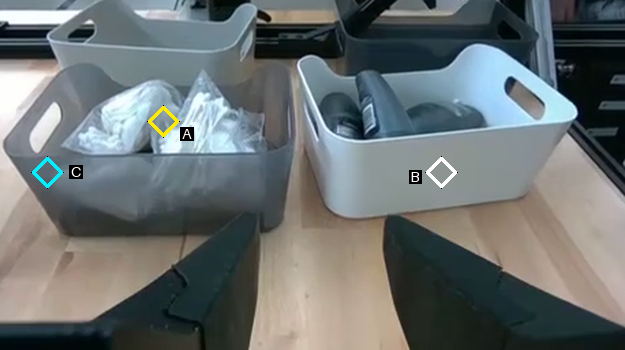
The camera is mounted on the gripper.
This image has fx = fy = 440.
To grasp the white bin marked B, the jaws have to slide right.
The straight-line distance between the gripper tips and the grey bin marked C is 250 millimeters.
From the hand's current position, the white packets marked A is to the left.
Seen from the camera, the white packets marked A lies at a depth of 346 millimeters.
